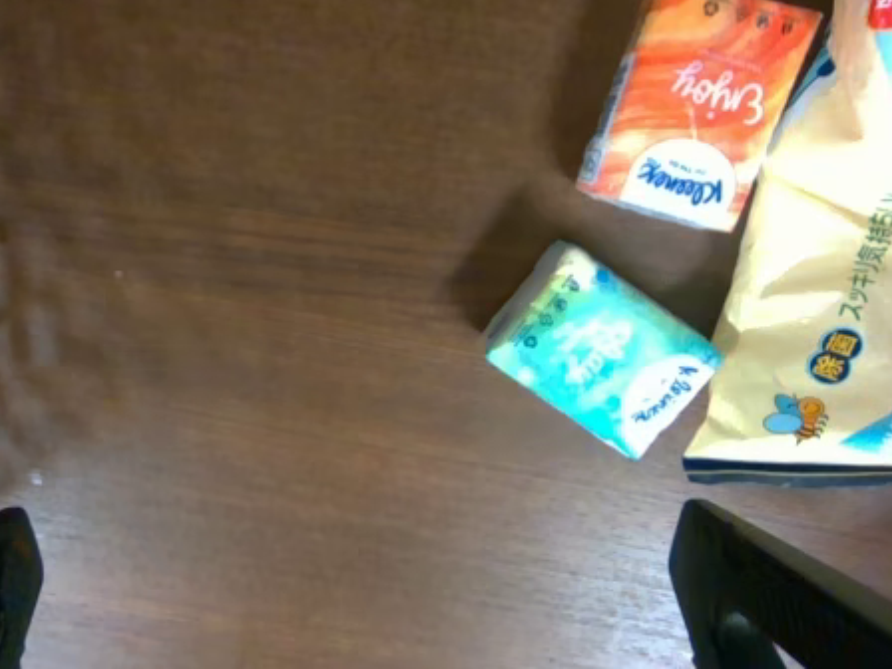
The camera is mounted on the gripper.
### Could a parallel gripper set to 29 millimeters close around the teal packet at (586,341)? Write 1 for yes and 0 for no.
0

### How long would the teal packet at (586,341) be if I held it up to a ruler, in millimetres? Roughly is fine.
75 millimeters

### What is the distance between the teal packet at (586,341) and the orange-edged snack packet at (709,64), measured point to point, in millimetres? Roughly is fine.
101 millimeters

